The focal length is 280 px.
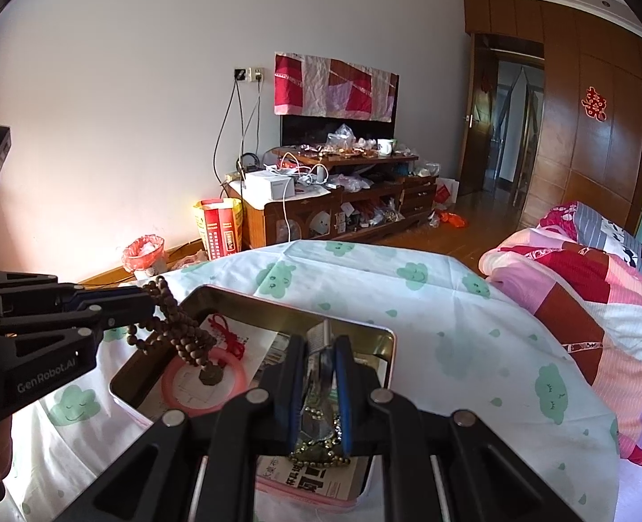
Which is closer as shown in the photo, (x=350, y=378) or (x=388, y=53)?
(x=350, y=378)

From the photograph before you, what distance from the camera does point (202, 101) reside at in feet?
3.752

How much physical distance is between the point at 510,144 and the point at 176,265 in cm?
510.0

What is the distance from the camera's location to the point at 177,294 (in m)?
0.298

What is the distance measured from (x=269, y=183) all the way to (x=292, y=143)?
0.471m

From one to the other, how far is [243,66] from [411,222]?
1.527m

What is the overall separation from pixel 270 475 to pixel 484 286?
1.143 feet

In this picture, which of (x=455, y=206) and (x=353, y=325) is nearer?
(x=353, y=325)

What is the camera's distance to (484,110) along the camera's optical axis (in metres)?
2.550

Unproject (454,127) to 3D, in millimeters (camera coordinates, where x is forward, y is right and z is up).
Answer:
(2390, 1398, 1411)

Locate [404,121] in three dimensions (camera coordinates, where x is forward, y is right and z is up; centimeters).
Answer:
(194.8, 67.8, 113.2)

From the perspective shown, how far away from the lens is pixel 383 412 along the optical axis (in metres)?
0.068

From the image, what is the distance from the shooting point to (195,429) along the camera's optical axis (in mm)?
61

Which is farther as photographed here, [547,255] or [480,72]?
[480,72]

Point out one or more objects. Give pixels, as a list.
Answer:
- pink bangle (204,387)

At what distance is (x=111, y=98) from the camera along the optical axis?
0.846 meters

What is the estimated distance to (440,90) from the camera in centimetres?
203.1

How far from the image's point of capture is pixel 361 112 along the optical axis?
1539 mm
